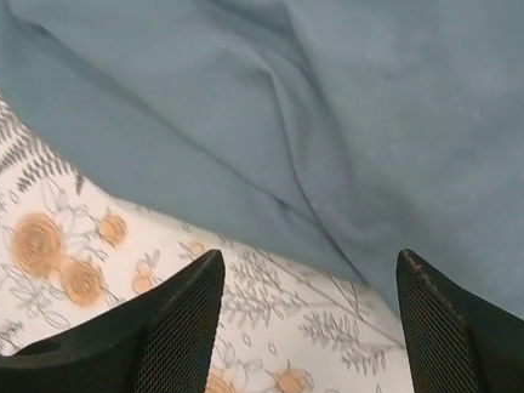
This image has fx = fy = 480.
Question: For alignment with the cloth at pixel (454, 81), what lateral step should the arm take?
Answer: right: 2.3 inches

Question: What is the distance between the camera and the cloth at pixel (454, 81)?
Answer: approx. 7.6 inches

